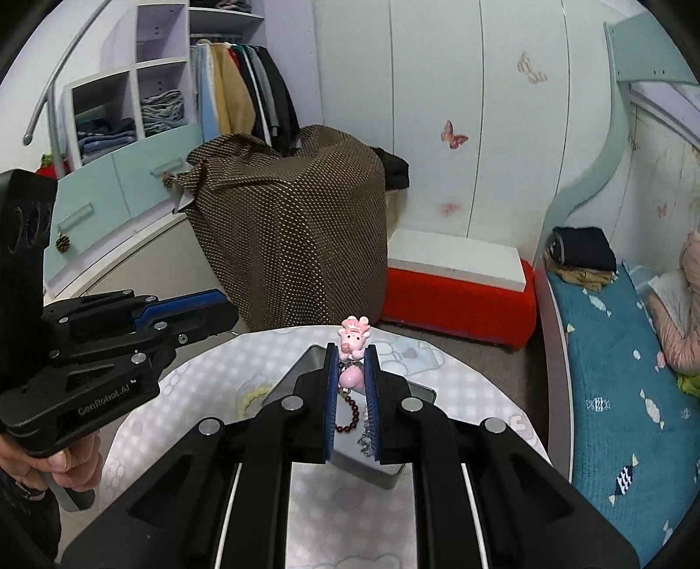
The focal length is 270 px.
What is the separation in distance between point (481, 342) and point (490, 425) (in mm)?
1277

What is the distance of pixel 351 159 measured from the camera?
77.9cm

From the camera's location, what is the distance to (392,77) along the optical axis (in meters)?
0.912

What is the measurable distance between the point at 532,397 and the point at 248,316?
48.78 inches

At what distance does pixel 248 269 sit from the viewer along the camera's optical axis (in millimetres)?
845

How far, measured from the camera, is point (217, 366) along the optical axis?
1.138 ft

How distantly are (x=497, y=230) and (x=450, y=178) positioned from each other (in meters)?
0.337

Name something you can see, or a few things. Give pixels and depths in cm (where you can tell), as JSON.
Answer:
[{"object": "tray", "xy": [420, 394]}, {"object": "tabletop", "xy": [460, 385], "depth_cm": 29.8}, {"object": "limp dark bead string", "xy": [355, 416]}, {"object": "pink pig charm", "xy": [355, 339], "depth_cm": 13.3}]

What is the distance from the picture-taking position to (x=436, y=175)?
44.30 inches

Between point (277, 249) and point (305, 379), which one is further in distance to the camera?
point (277, 249)

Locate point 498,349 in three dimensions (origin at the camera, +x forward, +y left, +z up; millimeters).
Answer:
(1124, -709, -308)

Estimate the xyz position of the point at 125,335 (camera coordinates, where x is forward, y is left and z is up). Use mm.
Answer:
(88, 101, -23)

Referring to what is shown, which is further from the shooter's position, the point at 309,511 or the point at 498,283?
the point at 498,283

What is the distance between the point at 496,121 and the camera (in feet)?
2.817

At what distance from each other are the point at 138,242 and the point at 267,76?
859mm

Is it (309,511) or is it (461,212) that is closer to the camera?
(309,511)

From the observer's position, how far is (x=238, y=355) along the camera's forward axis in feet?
1.190

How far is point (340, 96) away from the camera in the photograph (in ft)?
3.407
